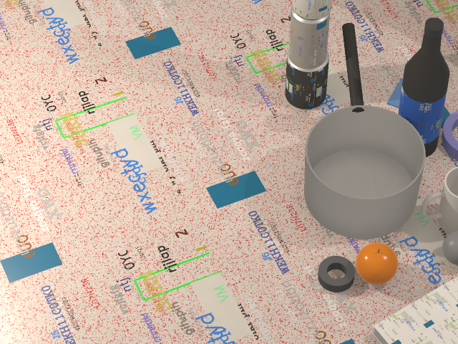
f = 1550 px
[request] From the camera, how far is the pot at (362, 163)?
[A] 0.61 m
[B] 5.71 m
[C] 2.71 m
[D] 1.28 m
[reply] [C] 2.71 m
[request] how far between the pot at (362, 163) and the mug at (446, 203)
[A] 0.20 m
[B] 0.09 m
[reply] [A] 0.20 m
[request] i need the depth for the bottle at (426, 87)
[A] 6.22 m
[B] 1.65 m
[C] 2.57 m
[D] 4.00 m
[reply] [C] 2.57 m
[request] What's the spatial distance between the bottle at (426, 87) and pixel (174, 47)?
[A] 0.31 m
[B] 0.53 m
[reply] [B] 0.53 m
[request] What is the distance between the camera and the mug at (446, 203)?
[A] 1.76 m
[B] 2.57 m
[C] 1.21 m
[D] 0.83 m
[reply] [B] 2.57 m
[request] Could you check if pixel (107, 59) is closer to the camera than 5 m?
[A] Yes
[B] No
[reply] [A] Yes
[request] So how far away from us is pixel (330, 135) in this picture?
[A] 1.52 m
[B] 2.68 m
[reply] [B] 2.68 m
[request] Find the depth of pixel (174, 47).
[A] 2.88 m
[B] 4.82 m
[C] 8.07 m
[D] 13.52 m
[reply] [A] 2.88 m
